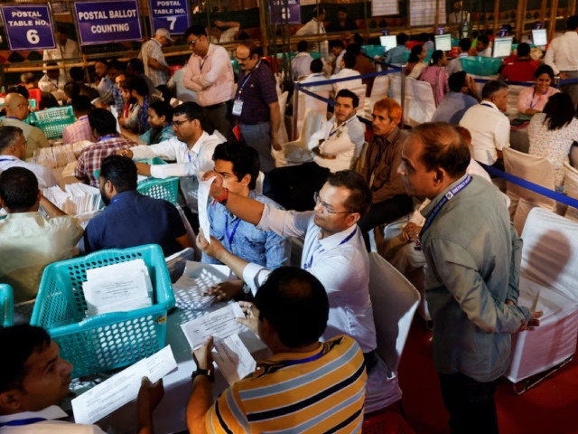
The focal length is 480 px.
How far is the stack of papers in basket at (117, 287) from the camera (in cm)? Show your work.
Opposite edges: (83, 294), (151, 281)
True span ≈ 25.9 cm
Span in pixels = √((151 - 83)² + (294 - 281)²) = 69 px
Distance from the camera = focal length × true span / span in pixels = 480 × 25.9 / 69 = 180.2 cm
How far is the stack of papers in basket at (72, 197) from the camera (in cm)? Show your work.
Opposite edges: (43, 195), (97, 188)
True span ≈ 34.9 cm
Span in pixels = √((97 - 43)² + (195 - 188)²) = 54 px
Distance from the camera = focal length × true span / span in pixels = 480 × 34.9 / 54 = 310.2 cm
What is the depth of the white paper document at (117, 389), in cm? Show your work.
Opposite edges: (74, 416), (174, 357)
True span ≈ 36.5 cm
Span in pixels = √((174 - 74)² + (416 - 357)²) = 116 px
Distance from the camera = focal length × true span / span in pixels = 480 × 36.5 / 116 = 151.0 cm
